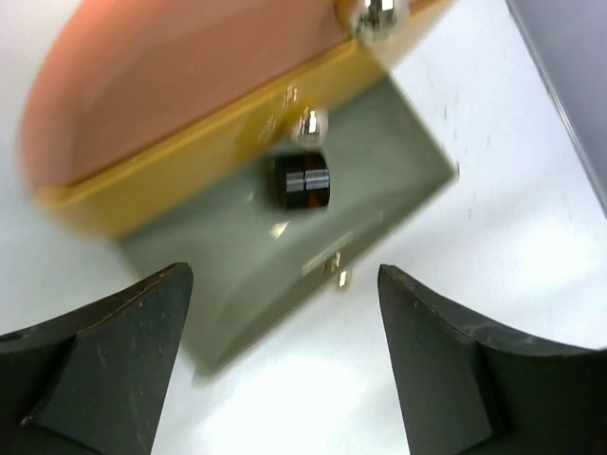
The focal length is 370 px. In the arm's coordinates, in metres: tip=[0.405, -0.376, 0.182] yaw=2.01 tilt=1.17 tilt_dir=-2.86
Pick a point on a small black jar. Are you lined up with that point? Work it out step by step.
Small black jar: at (303, 181)
Where the gripper would land if it went straight down: (226, 298)
Error right in the picture ≈ 0.042 m
Error up in the picture ≈ 0.080 m
Picture right, in the arm's axes = (cos(yaw), sin(yaw)) = (cos(2.01), sin(2.01)) = (-0.425, 0.905)
Picture up, in the arm's axes = (-sin(yaw), cos(yaw)) = (-0.905, -0.425)
Move = error right · picture right + error up · picture up = 0.042 · (-0.425, 0.905) + 0.080 · (-0.905, -0.425) = (-0.090, 0.004) m
Target = tip + move = (0.405, -0.376) + (-0.090, 0.004) = (0.315, -0.372) m
Length of the move = √((-0.090)² + 0.004²) = 0.090 m
Lined up (within 0.02 m)? 0.090 ≥ 0.02, so no
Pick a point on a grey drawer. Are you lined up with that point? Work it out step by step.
Grey drawer: at (389, 143)
Where the gripper would land if it went straight down: (226, 298)
Error right in the picture ≈ 0.113 m
Error up in the picture ≈ 0.121 m
Picture right, in the arm's axes = (cos(yaw), sin(yaw)) = (cos(2.01), sin(2.01)) = (-0.425, 0.905)
Picture up, in the arm's axes = (-sin(yaw), cos(yaw)) = (-0.905, -0.425)
Move = error right · picture right + error up · picture up = 0.113 · (-0.425, 0.905) + 0.121 · (-0.905, -0.425) = (-0.158, 0.051) m
Target = tip + move = (0.405, -0.376) + (-0.158, 0.051) = (0.247, -0.325) m
Length of the move = √((-0.158)² + 0.051²) = 0.166 m
Lined up (within 0.02 m)? 0.166 ≥ 0.02, so no
